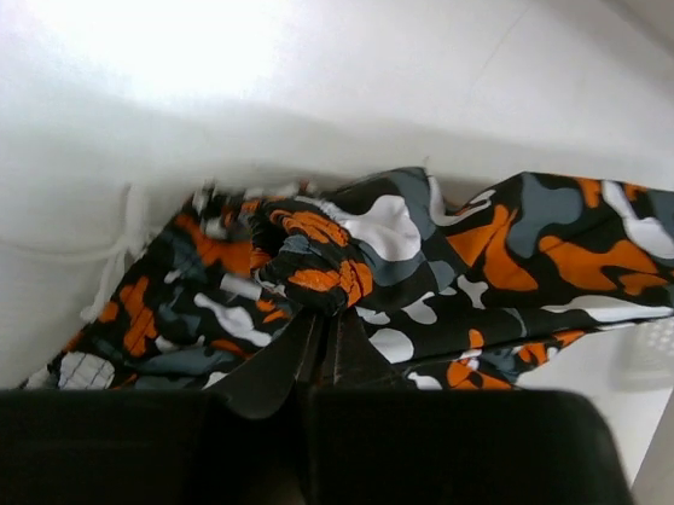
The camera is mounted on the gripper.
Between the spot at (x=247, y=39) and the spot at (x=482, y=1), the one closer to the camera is the spot at (x=247, y=39).
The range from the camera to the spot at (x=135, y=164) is 24 centimetres.
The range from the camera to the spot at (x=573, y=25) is 36 centimetres.
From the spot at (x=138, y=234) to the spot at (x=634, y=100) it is 43 centimetres.
